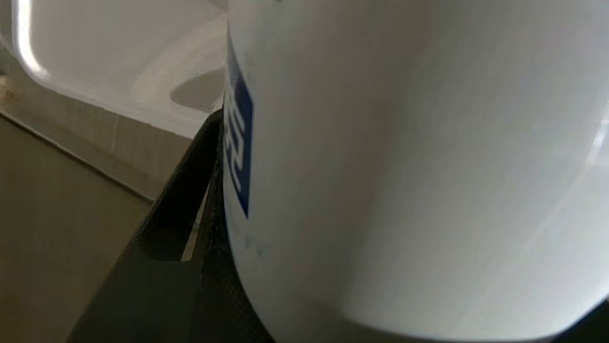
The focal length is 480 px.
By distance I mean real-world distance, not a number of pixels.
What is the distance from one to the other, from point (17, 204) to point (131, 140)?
297 mm

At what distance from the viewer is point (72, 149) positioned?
707 millimetres

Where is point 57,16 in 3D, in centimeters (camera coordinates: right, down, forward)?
(-13.5, -8.5, 25.2)

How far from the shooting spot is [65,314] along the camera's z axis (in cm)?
88.7

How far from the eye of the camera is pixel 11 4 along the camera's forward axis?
25.6cm

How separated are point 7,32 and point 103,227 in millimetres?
534

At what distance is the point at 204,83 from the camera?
0.822 ft

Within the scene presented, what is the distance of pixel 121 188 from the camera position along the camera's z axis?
70.6cm

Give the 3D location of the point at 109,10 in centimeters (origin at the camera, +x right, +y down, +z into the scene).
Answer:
(-10.2, -8.4, 24.3)

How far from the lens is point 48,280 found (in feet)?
2.847

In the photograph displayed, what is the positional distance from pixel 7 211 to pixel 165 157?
372 mm

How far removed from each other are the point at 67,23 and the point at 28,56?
38mm

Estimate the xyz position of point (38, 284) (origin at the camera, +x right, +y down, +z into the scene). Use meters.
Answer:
(-0.496, 0.209, 0.882)

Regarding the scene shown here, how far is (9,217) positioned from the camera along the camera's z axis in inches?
32.55

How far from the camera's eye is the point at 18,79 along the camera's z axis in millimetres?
700

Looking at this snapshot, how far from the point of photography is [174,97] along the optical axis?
25.9 cm

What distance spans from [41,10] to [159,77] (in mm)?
75
